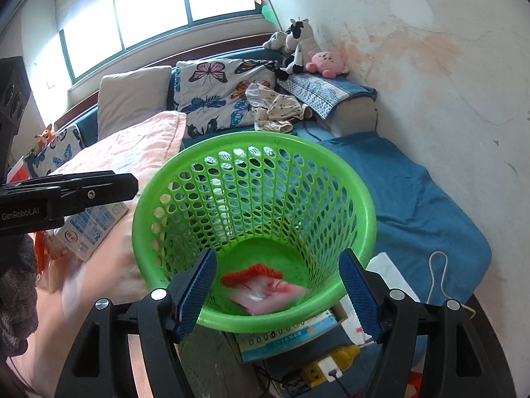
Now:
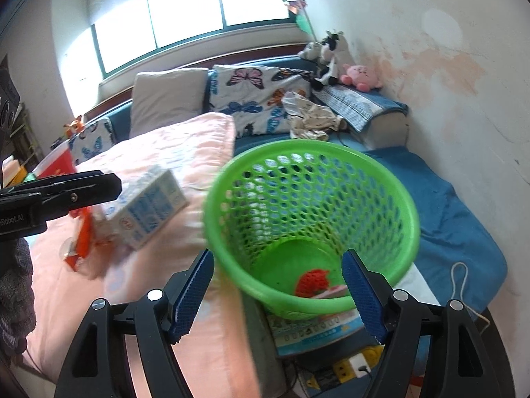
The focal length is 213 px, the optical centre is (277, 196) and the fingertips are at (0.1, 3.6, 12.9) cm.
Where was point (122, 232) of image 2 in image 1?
[69, 245]
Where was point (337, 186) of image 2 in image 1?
[294, 180]
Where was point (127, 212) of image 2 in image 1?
[69, 225]
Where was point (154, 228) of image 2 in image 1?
[98, 239]
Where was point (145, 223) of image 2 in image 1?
[88, 234]
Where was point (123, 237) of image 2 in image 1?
[71, 250]
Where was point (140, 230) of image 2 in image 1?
[85, 242]
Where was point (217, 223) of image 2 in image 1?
[149, 231]
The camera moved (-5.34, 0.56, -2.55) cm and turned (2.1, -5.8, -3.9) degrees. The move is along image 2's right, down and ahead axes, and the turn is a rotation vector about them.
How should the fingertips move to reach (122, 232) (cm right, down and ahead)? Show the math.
Match in image 1: (69, 245)
Lens distortion: too large to triangulate
Depth by eye ≈ 20.8 cm
Right of the camera ≈ -19.2 cm
Down from the camera ≈ 4.4 cm
Offset = (right, down, depth) - fingertips = (-19.2, 4.4, 20.8) - (0.1, 3.6, 12.9) = (-19.3, 0.8, 7.9) cm
Would closing now pinch that exact spot? no
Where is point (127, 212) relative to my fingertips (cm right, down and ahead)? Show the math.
Match in image 1: (69, 225)
Lens distortion: too large to triangulate
Depth by eye ≈ 21.0 cm
Right of the camera ≈ -18.2 cm
Down from the camera ≈ 1.9 cm
Offset = (right, down, depth) - fingertips = (-18.2, 1.9, 21.0) - (0.1, 3.6, 12.9) = (-18.3, -1.7, 8.1) cm
Would closing now pinch that exact spot? no
